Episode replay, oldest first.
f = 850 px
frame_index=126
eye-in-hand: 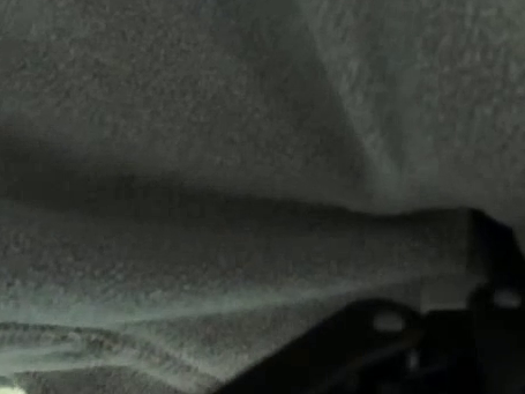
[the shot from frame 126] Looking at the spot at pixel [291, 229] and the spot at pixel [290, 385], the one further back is the spot at pixel [291, 229].
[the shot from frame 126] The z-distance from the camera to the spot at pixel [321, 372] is 10.9 centimeters.
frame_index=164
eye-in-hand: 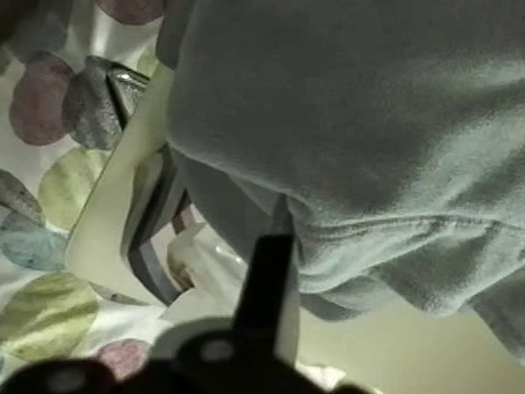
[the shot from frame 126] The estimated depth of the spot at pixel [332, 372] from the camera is 10.8 centimeters.
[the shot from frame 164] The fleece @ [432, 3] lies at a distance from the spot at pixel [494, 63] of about 3.4 centimeters.
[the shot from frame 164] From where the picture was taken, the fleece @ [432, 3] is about 32.4 centimeters away.
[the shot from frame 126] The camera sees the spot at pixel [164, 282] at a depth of 16.4 centimeters.
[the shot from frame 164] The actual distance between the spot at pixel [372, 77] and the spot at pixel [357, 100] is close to 1.1 centimeters.
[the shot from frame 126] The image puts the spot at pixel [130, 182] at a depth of 17.2 centimeters.
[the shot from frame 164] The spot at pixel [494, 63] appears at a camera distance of 31.5 centimeters.
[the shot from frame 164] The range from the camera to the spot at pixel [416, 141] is 31.7 centimeters.
